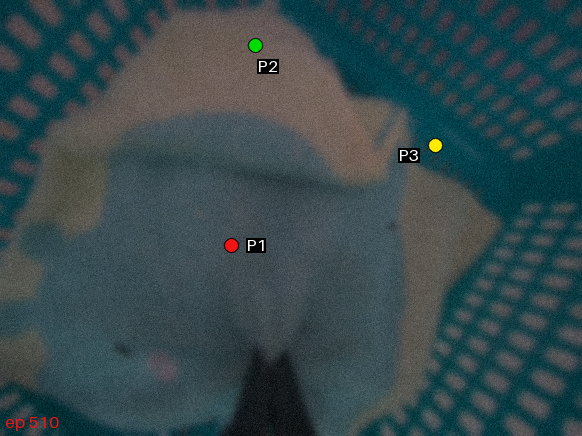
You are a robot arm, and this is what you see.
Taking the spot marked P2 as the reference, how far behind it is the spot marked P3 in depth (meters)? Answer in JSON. {"estimate_m": 0.08}
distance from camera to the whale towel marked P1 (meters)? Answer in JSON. {"estimate_m": 0.10}
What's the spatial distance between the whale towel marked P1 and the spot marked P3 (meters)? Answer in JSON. {"estimate_m": 0.15}
